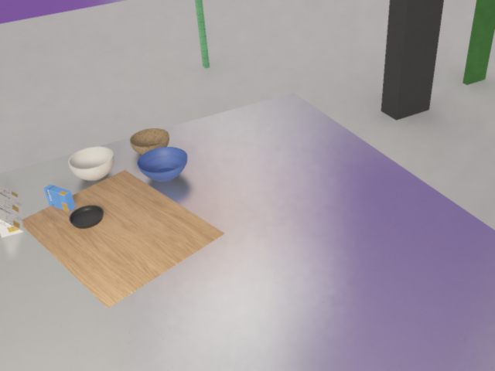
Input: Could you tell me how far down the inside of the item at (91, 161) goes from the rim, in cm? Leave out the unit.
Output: 3.6
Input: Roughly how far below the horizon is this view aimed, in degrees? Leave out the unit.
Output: 34
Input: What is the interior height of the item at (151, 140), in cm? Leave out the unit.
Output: 2.9
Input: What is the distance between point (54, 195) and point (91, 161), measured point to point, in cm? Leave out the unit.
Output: 14.1
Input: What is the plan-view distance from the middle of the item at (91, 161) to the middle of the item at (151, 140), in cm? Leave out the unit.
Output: 13.6
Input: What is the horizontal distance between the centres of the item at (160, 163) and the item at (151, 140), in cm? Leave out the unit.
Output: 11.3
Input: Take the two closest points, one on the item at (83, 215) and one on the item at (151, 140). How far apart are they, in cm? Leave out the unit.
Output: 17.9
